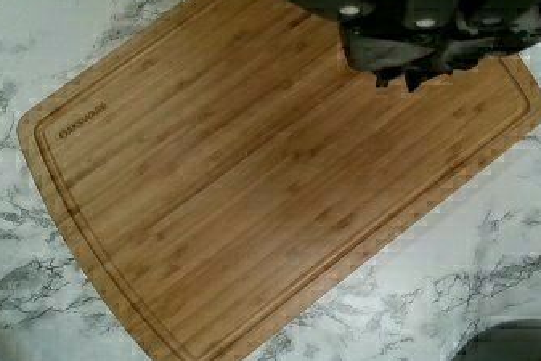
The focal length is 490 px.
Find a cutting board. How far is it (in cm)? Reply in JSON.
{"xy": [270, 191], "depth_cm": 43.2}
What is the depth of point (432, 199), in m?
0.430
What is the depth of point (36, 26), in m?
0.488
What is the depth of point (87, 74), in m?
0.468
